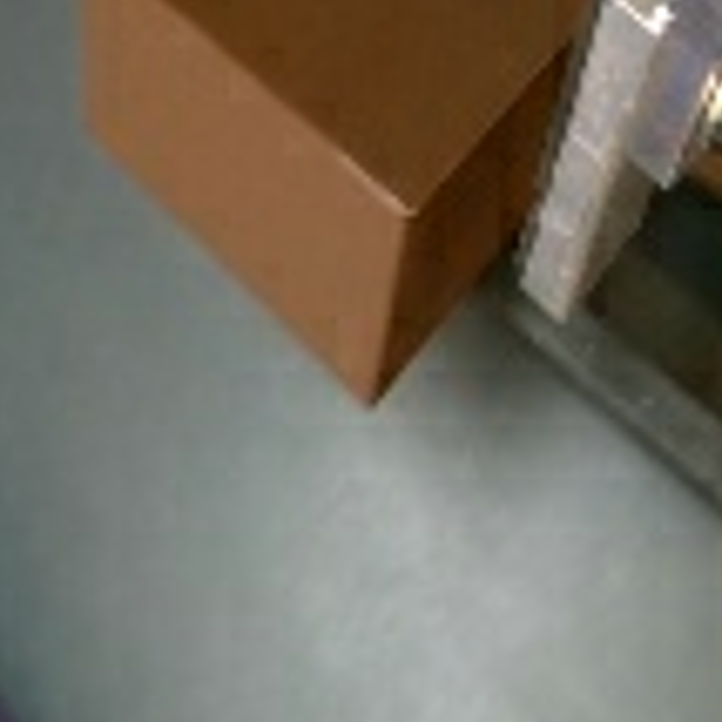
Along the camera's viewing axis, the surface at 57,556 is 24.2cm out.
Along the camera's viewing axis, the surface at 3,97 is 26.0cm out.
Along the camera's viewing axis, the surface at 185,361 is 23.8cm out.
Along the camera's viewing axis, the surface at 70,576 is 24.1cm out.
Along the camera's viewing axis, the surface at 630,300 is 20.9cm out.
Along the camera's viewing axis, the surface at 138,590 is 23.6cm out.
